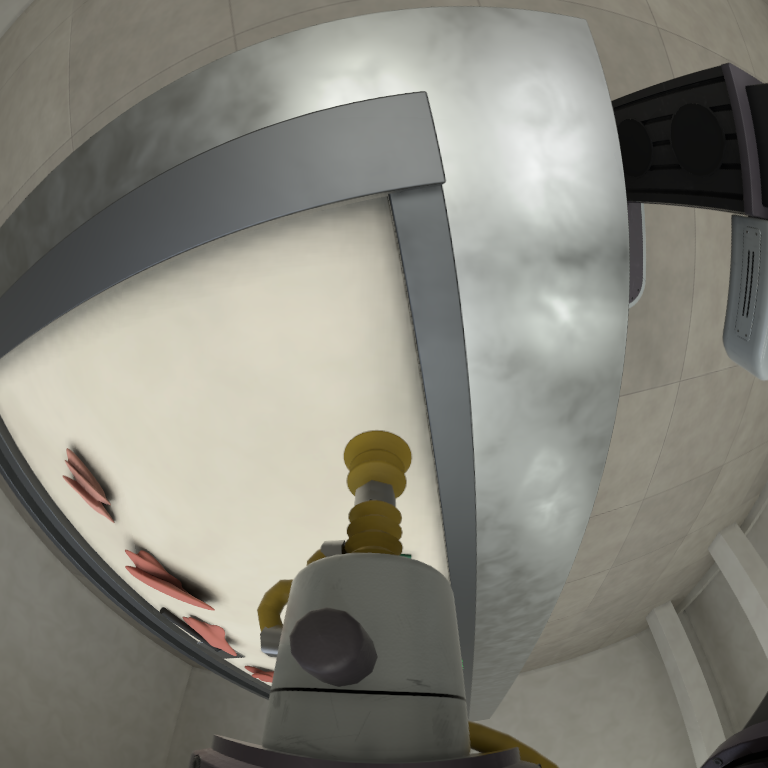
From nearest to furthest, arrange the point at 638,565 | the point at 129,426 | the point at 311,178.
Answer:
the point at 311,178 → the point at 129,426 → the point at 638,565

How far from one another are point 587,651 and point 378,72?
250.92 inches

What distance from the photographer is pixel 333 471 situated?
14.20 inches

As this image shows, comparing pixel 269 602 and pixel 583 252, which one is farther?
pixel 583 252

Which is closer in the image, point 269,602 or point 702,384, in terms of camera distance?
point 269,602

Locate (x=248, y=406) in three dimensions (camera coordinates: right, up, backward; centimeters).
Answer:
(-13.7, -2.3, -32.4)

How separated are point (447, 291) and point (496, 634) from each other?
2.902 ft

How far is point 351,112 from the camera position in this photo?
173 millimetres

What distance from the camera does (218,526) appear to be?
1.376 ft

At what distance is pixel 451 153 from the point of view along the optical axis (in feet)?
0.813

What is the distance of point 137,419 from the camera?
337 mm

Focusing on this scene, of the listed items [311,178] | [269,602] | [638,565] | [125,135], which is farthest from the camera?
[638,565]

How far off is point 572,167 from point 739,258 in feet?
0.991

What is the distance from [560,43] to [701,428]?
2.309 meters

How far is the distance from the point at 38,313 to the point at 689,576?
5.453 metres

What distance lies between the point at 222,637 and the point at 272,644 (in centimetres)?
91.5

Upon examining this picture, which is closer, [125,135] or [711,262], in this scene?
[125,135]

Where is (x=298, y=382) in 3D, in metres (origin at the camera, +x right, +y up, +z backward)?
(-0.080, 0.001, -0.311)

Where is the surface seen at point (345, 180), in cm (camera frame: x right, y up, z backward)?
(-2.5, 13.4, -19.6)

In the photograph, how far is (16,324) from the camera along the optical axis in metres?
0.234

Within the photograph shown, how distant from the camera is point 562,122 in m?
0.223

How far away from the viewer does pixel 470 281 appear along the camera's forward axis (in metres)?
0.302

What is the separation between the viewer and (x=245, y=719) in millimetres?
3365
